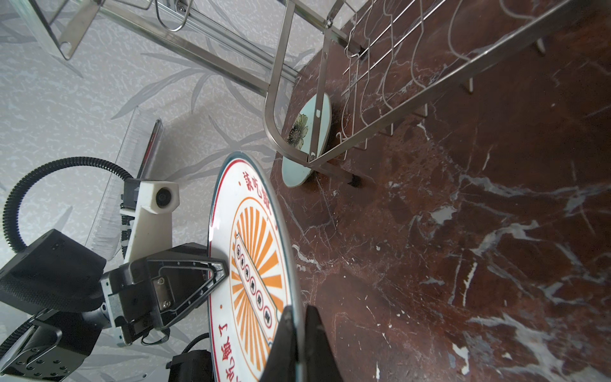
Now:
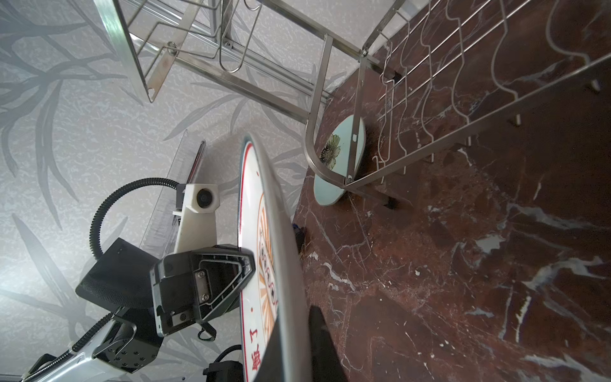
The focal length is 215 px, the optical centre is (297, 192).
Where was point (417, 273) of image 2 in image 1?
[378, 248]
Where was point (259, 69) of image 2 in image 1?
[222, 41]
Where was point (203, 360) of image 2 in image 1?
[171, 351]
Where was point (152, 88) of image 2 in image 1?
[68, 42]
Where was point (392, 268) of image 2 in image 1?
[355, 245]
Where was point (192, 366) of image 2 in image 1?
[160, 359]
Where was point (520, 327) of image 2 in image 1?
[467, 292]
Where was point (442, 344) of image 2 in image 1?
[399, 314]
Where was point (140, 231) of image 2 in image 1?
[89, 222]
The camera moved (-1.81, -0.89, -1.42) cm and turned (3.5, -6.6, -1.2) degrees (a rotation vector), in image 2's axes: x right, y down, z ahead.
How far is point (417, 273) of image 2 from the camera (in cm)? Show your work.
In image 1: (378, 248)
Lens distortion: small
With the camera's turn undone = (378, 248) rotated by (-3.5, 6.6, 1.2) degrees = (408, 268)
Parallax in x = 408 − 417 = -9 px, too small to triangulate
Depth ≈ 24.9 cm
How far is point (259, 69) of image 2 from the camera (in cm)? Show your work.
In image 1: (222, 41)
Lens distortion: small, but non-square pixels can throw off triangulation
Depth ≈ 73.8 cm
